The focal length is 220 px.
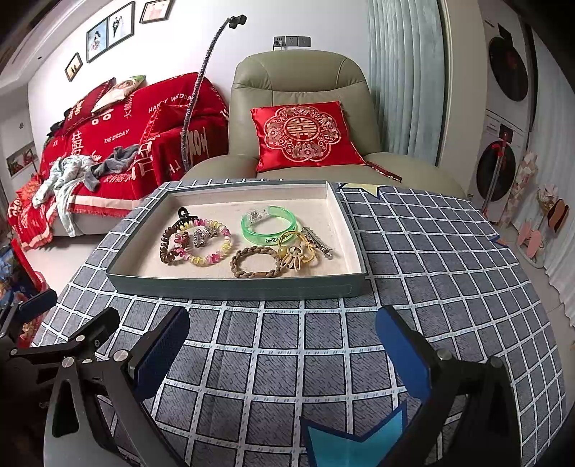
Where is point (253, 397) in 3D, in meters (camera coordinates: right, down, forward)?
(-0.022, 0.118, 0.141)

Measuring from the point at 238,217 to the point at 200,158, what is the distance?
2.987ft

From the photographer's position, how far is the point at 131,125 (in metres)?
1.176

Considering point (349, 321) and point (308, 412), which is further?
point (349, 321)

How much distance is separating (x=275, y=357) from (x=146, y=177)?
90.6 cm

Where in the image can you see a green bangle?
[270,225]

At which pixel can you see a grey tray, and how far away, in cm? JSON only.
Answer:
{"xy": [234, 287], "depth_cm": 20.2}

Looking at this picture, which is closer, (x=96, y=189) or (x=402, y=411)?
(x=402, y=411)

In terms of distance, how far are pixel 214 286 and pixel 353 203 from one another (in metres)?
0.272

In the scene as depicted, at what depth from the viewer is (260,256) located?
0.857 ft

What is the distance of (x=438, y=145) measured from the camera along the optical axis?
0.744 metres

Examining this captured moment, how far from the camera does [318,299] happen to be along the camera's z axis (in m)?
0.216

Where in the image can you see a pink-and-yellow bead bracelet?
(208, 243)

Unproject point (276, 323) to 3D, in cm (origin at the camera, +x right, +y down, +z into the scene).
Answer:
(-0.4, 7.2, 19.7)

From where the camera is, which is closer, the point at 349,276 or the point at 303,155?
the point at 349,276

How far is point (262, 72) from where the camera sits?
2.846 ft

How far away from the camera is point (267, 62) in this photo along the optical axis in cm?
84.8

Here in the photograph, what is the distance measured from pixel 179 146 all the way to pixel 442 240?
0.954 meters

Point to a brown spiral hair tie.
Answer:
(169, 248)

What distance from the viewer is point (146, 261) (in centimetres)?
26.1

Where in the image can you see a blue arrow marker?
(352, 438)

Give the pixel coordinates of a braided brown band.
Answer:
(255, 262)

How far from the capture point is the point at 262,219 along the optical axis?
0.322 m
